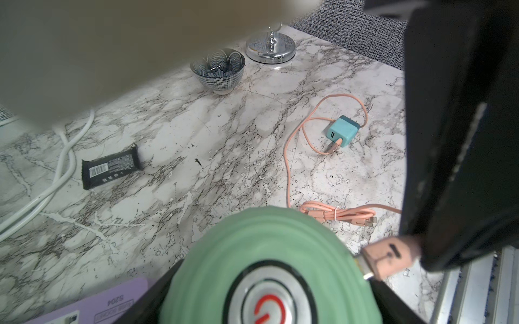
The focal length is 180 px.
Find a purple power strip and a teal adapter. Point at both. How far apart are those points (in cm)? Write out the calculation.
Purple power strip: pixel (98, 306), depth ~ 17.1 cm
Teal adapter: pixel (341, 131), depth ~ 31.4 cm
Gap in the image plane ~ 34.0 cm
Depth gap = 31.4 - 17.1 = 14.3 cm
Total distance = sqrt(gap in the image plane**2 + depth gap**2) = sqrt(34.0**2 + 14.3**2) = 36.9 cm
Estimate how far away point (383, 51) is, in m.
0.545
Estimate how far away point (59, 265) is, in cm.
21.4
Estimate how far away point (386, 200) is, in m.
0.271
